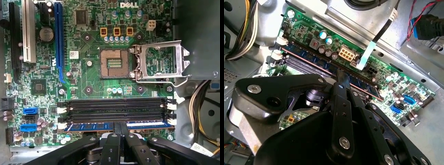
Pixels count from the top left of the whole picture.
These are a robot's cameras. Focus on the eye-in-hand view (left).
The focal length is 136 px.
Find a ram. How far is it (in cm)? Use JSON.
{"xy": [89, 126], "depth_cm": 17.6}
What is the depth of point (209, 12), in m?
0.138
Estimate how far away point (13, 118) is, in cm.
19.7
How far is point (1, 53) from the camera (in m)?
0.192
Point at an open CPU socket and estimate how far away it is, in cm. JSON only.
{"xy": [113, 64], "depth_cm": 19.6}
